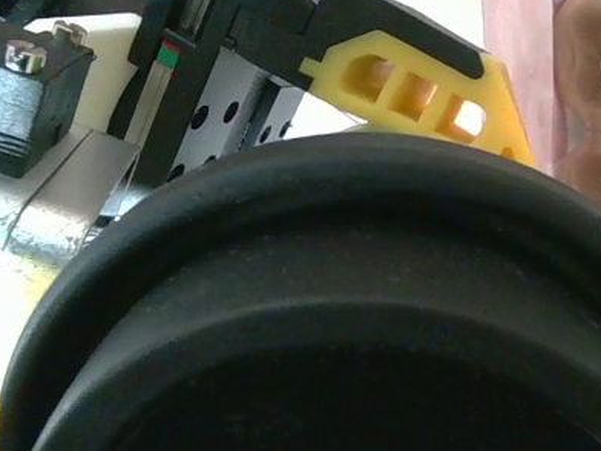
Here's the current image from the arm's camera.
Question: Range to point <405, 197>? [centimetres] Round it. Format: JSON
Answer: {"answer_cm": 7}

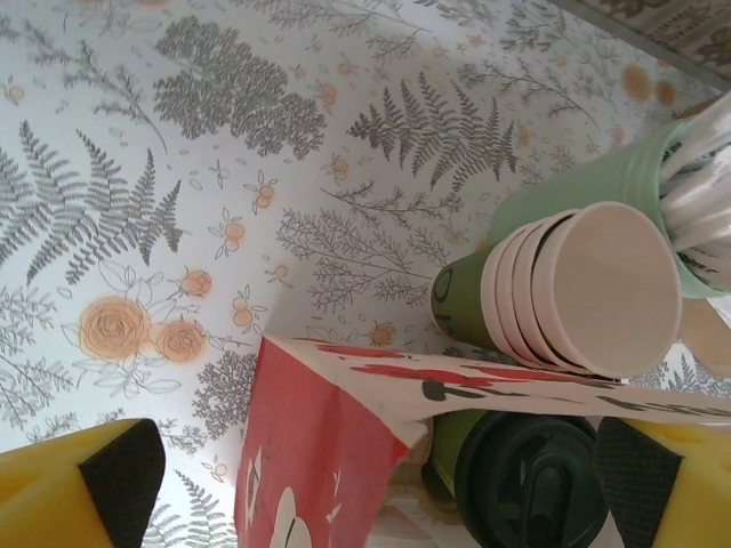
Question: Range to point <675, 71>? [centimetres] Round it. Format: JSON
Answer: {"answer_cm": 48}

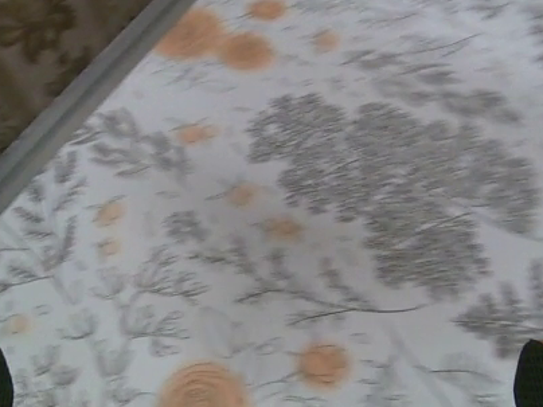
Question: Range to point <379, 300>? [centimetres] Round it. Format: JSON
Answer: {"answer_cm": 25}

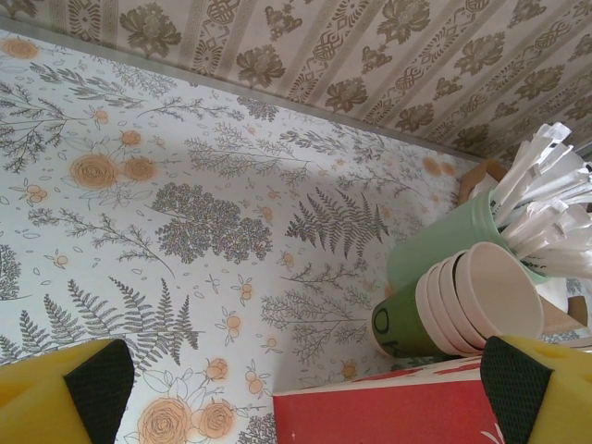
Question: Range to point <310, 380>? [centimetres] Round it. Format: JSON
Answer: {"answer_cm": 35}

